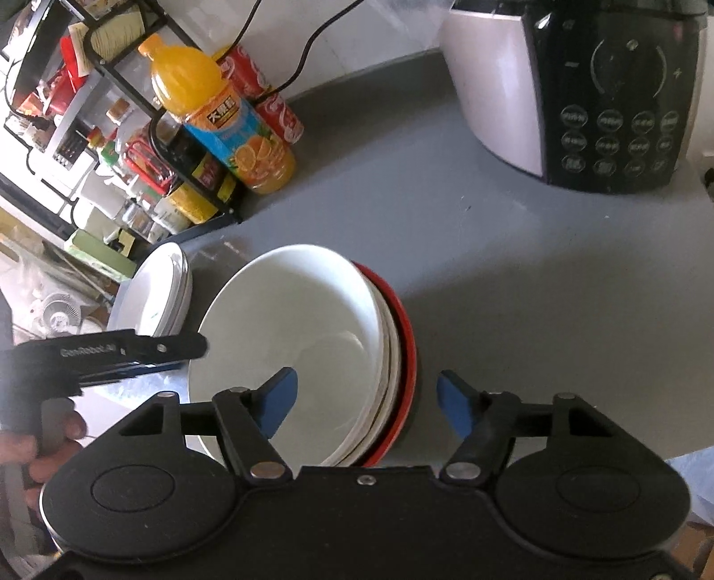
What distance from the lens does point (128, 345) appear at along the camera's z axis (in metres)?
0.154

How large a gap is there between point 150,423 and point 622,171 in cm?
30.4

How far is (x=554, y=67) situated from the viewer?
142 millimetres

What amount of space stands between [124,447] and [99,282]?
5.484 feet

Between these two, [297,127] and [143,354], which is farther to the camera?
[297,127]

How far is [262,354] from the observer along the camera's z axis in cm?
21.4

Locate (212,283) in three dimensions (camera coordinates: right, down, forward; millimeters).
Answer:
(-212, -12, 429)

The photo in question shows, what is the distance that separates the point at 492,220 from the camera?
11.22 inches

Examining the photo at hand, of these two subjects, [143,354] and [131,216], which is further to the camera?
[131,216]

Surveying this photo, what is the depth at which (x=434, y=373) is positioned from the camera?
9.94 inches

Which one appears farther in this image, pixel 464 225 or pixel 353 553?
pixel 464 225

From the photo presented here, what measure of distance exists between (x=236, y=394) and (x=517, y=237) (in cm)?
25.9

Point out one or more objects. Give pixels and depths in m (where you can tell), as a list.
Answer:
- orange juice bottle (232,130): 0.350 m
- red-rimmed bowl (403,330)
- black button panel (579,89): 0.144 m

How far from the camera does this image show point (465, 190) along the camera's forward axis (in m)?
0.311

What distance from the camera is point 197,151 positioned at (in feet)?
1.300

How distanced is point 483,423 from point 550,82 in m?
0.203

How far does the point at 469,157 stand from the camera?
0.327 meters

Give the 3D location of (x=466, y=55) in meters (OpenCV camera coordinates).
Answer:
(0.077, -0.180, 0.197)
